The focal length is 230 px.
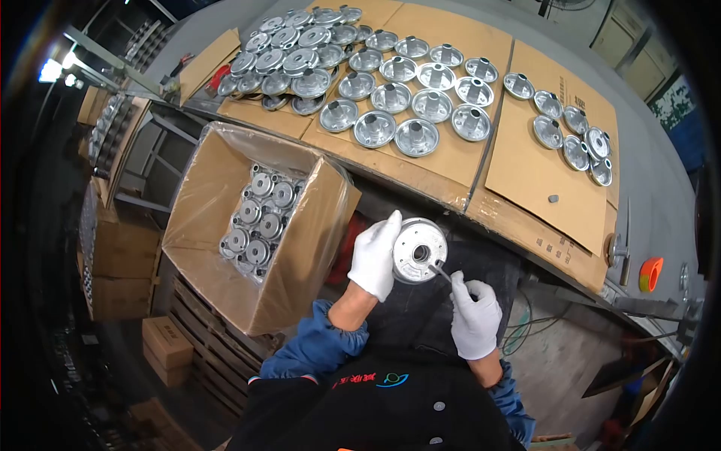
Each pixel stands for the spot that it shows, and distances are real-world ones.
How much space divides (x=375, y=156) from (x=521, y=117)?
0.388m

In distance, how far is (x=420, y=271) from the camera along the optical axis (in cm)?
29.6

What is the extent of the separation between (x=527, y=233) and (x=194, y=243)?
3.082ft

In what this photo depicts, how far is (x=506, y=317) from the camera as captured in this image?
43.6 cm

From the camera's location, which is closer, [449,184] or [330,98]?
[449,184]

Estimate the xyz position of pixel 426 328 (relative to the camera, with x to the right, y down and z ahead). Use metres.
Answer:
(0.114, 0.187, 0.365)

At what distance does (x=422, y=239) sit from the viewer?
29.5 cm

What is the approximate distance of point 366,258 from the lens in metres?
0.280

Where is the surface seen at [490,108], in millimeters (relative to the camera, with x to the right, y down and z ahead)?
(316, -276, 454)

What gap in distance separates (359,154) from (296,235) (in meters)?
0.217

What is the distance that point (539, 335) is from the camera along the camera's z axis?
960 mm

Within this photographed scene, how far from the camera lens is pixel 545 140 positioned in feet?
1.341

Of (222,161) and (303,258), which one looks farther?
(222,161)

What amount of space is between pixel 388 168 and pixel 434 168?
0.318 ft

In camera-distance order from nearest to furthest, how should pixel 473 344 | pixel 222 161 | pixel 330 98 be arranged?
pixel 473 344 → pixel 330 98 → pixel 222 161

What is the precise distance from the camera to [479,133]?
445 mm

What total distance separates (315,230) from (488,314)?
37.5 centimetres

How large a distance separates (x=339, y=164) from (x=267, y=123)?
9.75 inches

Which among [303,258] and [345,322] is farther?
[303,258]

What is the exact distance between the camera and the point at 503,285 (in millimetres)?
492

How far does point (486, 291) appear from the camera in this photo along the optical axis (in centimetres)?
27.7

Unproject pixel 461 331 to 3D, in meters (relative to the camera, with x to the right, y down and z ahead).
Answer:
(0.140, 0.153, 0.276)

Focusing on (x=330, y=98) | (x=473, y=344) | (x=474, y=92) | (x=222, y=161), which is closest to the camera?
(x=473, y=344)
